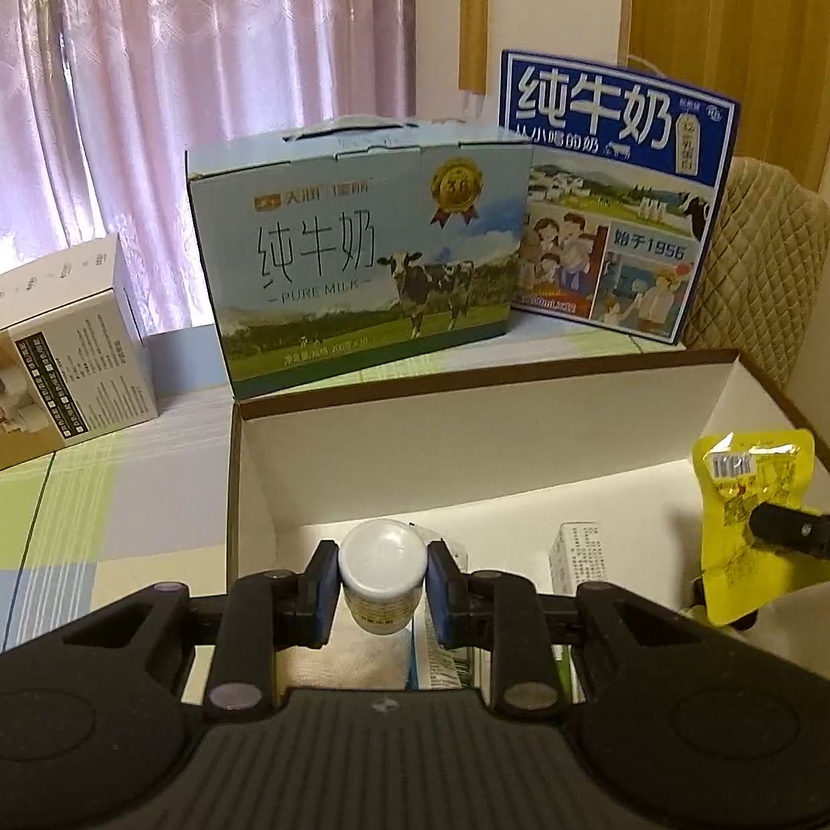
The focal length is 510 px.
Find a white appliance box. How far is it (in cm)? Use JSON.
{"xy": [40, 352], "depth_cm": 32.2}
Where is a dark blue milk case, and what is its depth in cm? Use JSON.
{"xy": [607, 196], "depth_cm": 41.1}
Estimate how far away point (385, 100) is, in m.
1.084
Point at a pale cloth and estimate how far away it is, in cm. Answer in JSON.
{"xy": [344, 659], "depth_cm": 21.8}
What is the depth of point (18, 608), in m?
0.279
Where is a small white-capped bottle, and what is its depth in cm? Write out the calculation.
Position in the image: (383, 564)
Endpoints: (342, 577), (423, 577)
Span in the image = 423 − 342 = 81 px
Physical span ≈ 2.1 cm
Distance from the camera = focal length × physical span ÷ span in the image = 510 × 2.1 ÷ 81 = 13.2 cm
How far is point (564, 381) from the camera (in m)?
0.284
